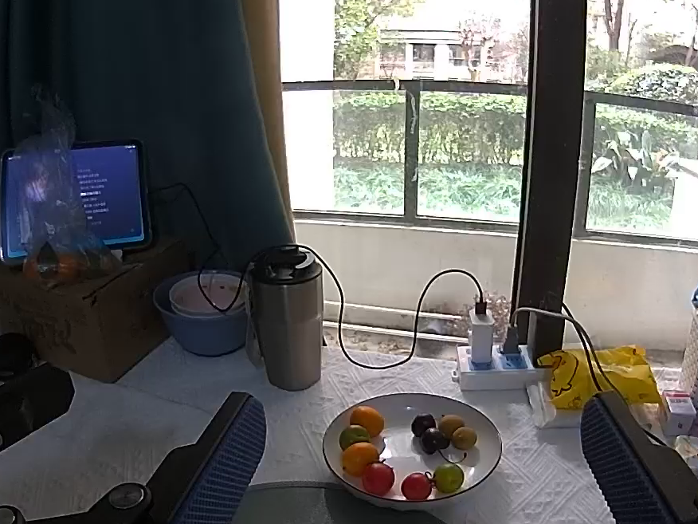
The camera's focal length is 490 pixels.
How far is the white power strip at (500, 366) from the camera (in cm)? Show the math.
Real size ≈ 10.1 cm
Edges: (455, 368), (534, 366)
Apparent size = sqrt((534 - 455)^2 + (368 - 366)^2) = 79 px
Depth = focal length * real size / apparent size = 490 * 10.1 / 79 = 62.6 cm
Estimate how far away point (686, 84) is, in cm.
179.7
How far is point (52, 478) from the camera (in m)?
0.369
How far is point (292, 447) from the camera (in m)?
0.487
